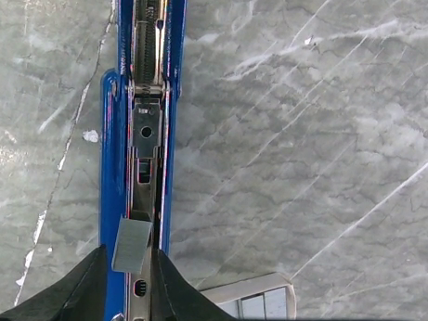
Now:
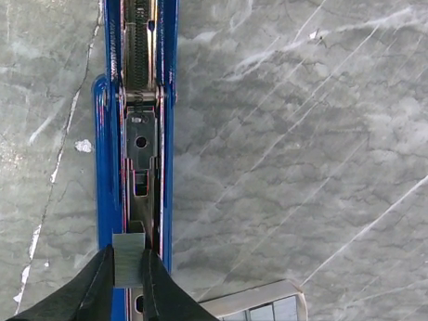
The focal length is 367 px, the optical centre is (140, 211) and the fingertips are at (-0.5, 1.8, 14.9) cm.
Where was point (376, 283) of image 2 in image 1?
[361, 279]
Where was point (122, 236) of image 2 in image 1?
[126, 219]
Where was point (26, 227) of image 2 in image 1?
[32, 212]
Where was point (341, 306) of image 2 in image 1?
[327, 300]
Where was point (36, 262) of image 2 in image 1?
[40, 246]
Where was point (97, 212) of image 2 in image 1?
[101, 201]
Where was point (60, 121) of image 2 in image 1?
[70, 112]
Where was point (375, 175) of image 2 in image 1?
[362, 175]
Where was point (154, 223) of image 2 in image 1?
[155, 210]
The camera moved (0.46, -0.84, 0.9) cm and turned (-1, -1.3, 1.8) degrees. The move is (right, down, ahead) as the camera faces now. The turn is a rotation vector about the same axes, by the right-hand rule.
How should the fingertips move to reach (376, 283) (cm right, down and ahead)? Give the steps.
Same point in image 1: (361, 279)
Lens distortion: small
Without the rotation = (361, 279) rotated by (1, 1.3, -1.8) degrees = (374, 266)
Shift in y = 266 - 283 = -17 px
Pixels from centre = 266 - 211 = 55 px
Depth = (focal length × move down - pixels from centre × move ahead) / shift = (367 × (-0.84) - 55 × 0.9) / (-17) = (-308.28 - 49.5) / (-17) = -357.78 / (-17) = 21.0 cm
Right of the camera = (x - centre x) × depth / focal length = (376 - 140) × 21.0 / 367 = 13.5 cm
Down from the camera = (y - centre y) × depth / focal length = (283 - 211) × 21.0 / 367 = 4.1 cm
From the fingertips = (right, down, depth) - fingertips = (13.5, 4.1, 21.0) - (-0.5, 1.8, 14.9) = (14.0, 2.3, 6.1) cm
Between the fingers? no
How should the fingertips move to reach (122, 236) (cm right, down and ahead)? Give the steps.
Same point in image 1: (126, 219)
Lens distortion: small
Without the rotation = (126, 219) rotated by (1, 1.3, -1.8) degrees = (134, 213)
Shift in y = 213 - 236 = -23 px
Pixels from centre = 213 - 211 = 2 px
Depth = (focal length × move down - pixels from centre × move ahead) / shift = (367 × (-0.84) - 2 × 0.9) / (-23) = (-308.28 - 1.8) / (-23) = -310.08 / (-23) = 13.5 cm
Right of the camera = (x - centre x) × depth / focal length = (122 - 140) × 13.5 / 367 = -0.7 cm
Down from the camera = (y - centre y) × depth / focal length = (236 - 211) × 13.5 / 367 = 0.9 cm
From the fingertips = (right, down, depth) - fingertips = (-0.7, 0.9, 13.5) - (-0.5, 1.8, 14.9) = (-0.2, -0.9, -1.4) cm
Between the fingers? maybe
